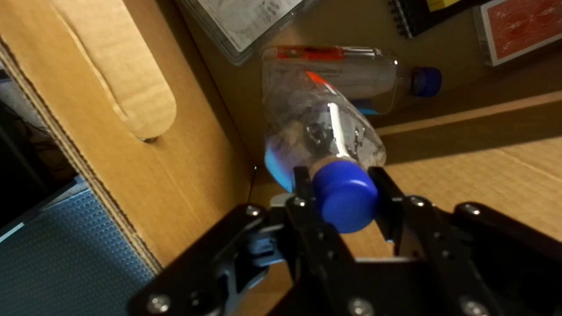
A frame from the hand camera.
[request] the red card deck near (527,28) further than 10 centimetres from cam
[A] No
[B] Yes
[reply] B
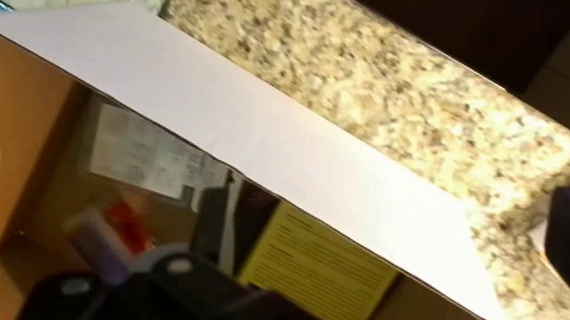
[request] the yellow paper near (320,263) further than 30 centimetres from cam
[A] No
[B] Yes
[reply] B
